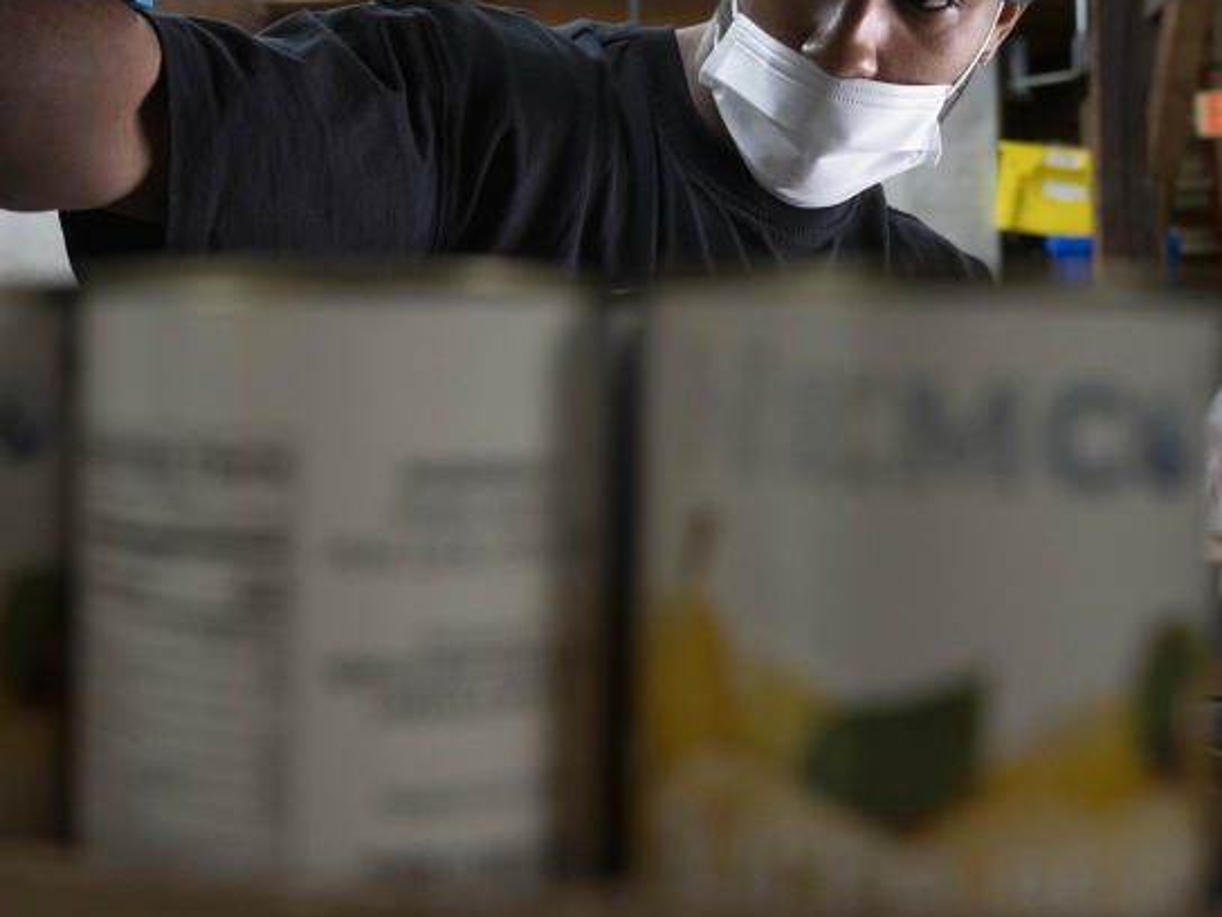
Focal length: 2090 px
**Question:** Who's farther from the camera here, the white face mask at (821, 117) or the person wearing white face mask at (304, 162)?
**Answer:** Looks like the white face mask.

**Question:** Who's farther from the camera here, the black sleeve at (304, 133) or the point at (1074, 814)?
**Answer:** Looks like the black sleeve at (304, 133).

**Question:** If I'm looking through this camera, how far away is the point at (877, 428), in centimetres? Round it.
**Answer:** Depth: 47 centimetres.

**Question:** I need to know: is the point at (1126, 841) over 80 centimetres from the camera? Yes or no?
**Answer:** no

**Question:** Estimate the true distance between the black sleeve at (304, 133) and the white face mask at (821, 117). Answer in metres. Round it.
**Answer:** Around 0.30 metres, point to point.

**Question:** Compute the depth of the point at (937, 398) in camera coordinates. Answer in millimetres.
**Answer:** It's 469 millimetres away.

